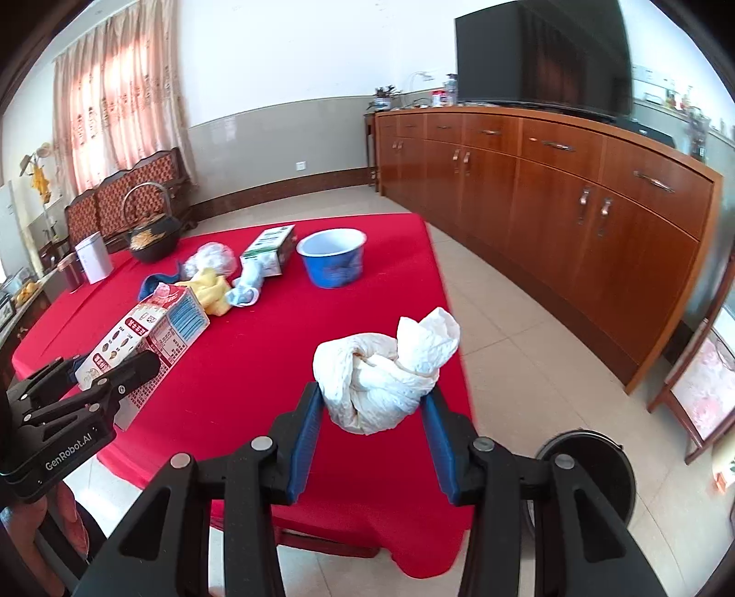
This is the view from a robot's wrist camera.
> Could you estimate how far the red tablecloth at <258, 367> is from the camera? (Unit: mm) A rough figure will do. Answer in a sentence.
The red tablecloth at <258, 367> sits 257 mm from the camera.
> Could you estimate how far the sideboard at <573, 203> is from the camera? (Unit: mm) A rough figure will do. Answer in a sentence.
The sideboard at <573, 203> sits 711 mm from the camera.
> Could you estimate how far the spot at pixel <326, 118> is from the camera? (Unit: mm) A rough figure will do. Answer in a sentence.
The spot at pixel <326, 118> sits 2164 mm from the camera.
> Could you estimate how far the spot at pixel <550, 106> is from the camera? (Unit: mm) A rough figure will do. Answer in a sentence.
The spot at pixel <550, 106> sits 808 mm from the camera.
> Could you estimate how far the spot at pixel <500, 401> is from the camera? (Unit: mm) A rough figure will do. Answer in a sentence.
The spot at pixel <500, 401> sits 709 mm from the camera.
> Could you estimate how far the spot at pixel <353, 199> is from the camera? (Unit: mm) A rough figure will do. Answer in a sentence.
The spot at pixel <353, 199> sits 2309 mm from the camera.
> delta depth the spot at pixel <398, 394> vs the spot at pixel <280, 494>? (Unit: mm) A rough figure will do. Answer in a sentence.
Relative to the camera, the spot at pixel <398, 394> is deeper than the spot at pixel <280, 494> by 42 mm.
